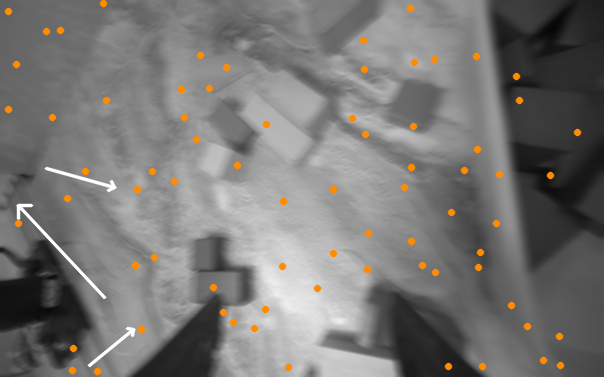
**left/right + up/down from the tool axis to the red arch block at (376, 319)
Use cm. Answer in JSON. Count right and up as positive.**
{"right_cm": 4.8, "up_cm": -4.8}

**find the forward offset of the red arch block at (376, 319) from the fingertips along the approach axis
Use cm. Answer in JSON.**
{"answer_cm": 2.5}

